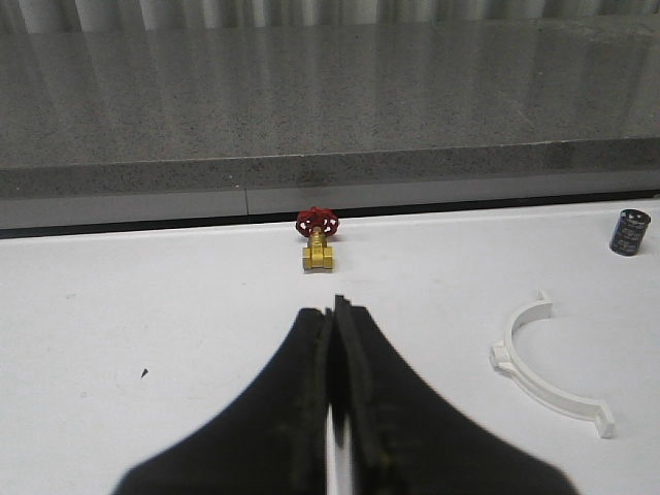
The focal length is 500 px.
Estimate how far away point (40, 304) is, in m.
0.53
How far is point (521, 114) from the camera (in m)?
0.67
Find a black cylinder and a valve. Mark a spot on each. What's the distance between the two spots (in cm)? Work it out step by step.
Black cylinder: at (633, 222), depth ≈ 54.2 cm
Valve: at (317, 224), depth ≈ 59.5 cm
Difference across the image ≈ 33.8 cm
Depth difference = 59.5 - 54.2 = 5.3 cm
Straight-line distance = sqrt(difference across the image^2 + depth difference^2) = sqrt(33.8^2 + 5.3^2) = 34.2 cm
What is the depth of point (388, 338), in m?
0.48
